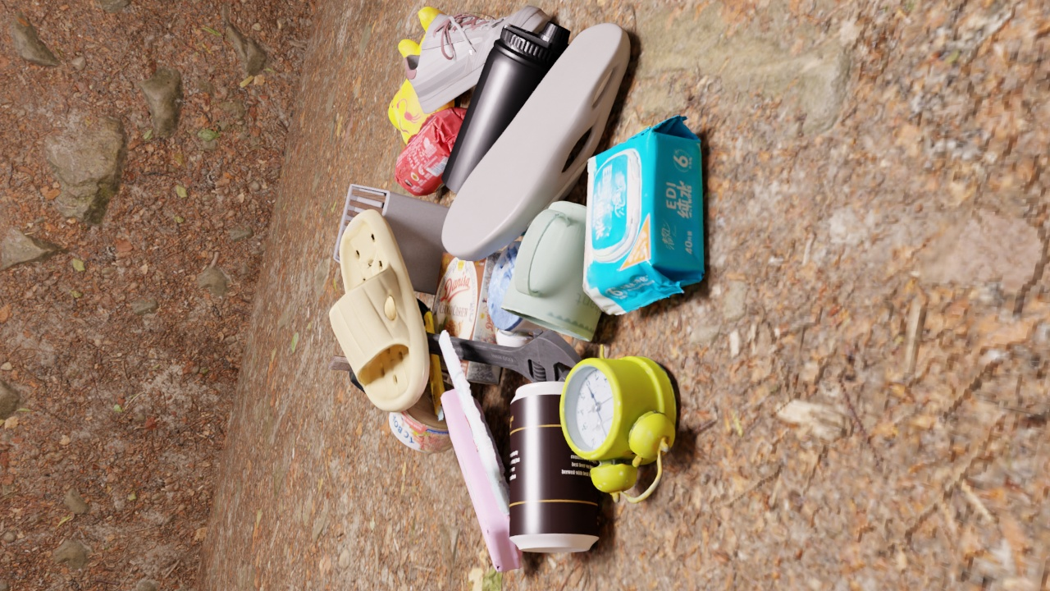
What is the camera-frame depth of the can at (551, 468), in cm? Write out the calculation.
Opposite edges: (551, 381), (556, 553)
Real span across the view ~ 14.1 cm
Span in the image = sqrt((556 - 551)**2 + (553 - 381)**2) = 172 px
Focal length ~ 750 px
Depth = focal length * real span / span in the image = 750 * 14.1 / 172 = 61.5 cm
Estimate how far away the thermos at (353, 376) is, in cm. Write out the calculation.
Opposite edges: (422, 301), (353, 385)
Real span across the view ~ 14.7 cm
Span in the image = sqrt((422 - 353)**2 + (385 - 301)**2) = 109 px
Depth = focal length * real span / span in the image = 750 * 14.7 / 109 = 101.1 cm
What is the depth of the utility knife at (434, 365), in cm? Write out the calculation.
Opposite edges: (428, 309), (440, 420)
Real span across the view ~ 12.8 cm
Span in the image = sqrt((440 - 428)**2 + (420 - 309)**2) = 112 px
Depth = focal length * real span / span in the image = 750 * 12.8 / 112 = 85.7 cm
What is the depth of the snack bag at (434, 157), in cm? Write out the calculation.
Opposite edges: (448, 107), (419, 196)
Real span across the view ~ 12.6 cm
Span in the image = sqrt((448 - 419)**2 + (196 - 107)**2) = 94 px
Depth = focal length * real span / span in the image = 750 * 12.6 / 94 = 100.5 cm
